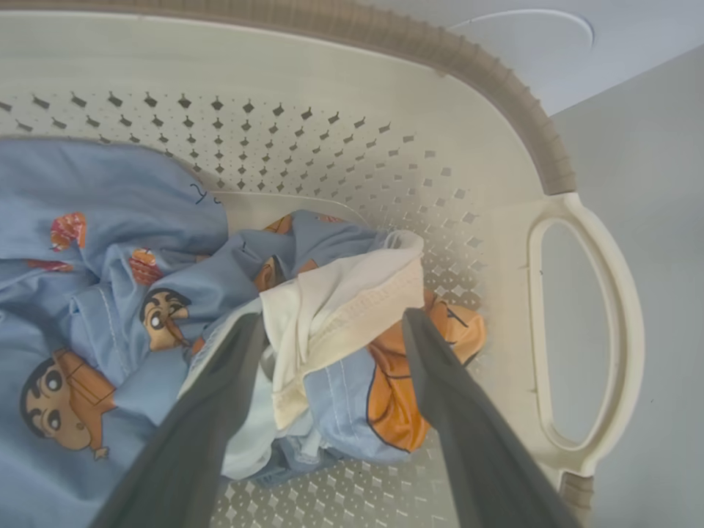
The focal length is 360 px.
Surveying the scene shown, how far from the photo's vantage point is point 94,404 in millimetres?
170

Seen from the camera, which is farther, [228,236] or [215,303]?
[228,236]

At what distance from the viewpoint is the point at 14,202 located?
14.2 cm

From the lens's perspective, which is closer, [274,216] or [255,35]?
[255,35]

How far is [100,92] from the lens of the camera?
121 mm

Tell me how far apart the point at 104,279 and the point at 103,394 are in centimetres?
6.0

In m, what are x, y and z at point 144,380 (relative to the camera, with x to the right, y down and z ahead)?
(-0.095, 0.054, 0.159)

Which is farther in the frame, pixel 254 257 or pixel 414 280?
pixel 254 257

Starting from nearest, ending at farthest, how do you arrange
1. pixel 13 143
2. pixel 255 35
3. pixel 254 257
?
pixel 255 35 < pixel 13 143 < pixel 254 257

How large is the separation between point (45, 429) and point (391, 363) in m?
0.159

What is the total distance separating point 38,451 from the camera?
145 mm

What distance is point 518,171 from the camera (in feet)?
0.495

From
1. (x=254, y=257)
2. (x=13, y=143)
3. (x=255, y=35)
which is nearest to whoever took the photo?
(x=255, y=35)

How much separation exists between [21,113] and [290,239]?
124mm

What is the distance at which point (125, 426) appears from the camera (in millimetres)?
174

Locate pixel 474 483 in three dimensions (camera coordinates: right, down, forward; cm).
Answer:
(2.1, 3.8, 6.0)

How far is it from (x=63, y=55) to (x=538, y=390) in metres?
0.214

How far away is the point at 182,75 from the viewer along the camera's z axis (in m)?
0.123

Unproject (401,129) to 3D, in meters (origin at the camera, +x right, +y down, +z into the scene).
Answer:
(0.022, -0.058, 0.160)

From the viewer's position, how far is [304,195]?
8.41 inches

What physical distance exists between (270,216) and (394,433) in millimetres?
140

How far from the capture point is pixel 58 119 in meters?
0.128

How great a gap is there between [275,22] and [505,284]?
0.456ft
